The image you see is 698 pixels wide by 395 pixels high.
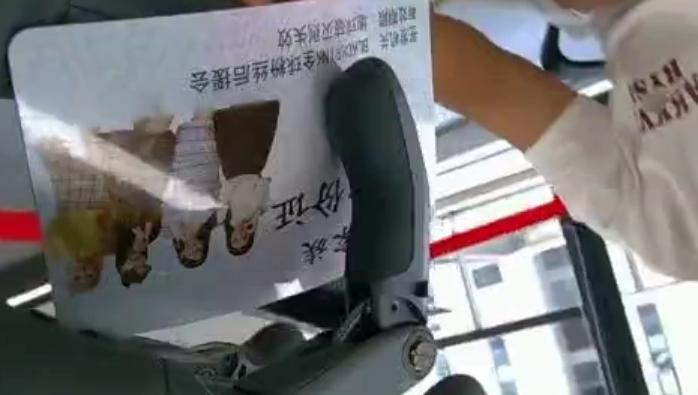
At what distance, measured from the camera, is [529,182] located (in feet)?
12.07

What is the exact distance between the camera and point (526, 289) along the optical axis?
11.963ft

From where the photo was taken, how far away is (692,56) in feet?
1.97

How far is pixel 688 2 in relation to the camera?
0.60 m

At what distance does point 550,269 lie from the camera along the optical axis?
3.57 m

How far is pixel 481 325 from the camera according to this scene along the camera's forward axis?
377.1 centimetres

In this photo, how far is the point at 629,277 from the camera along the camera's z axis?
3.17m

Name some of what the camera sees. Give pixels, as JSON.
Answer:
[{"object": "card", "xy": [219, 149]}]

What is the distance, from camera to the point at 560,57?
1.15m
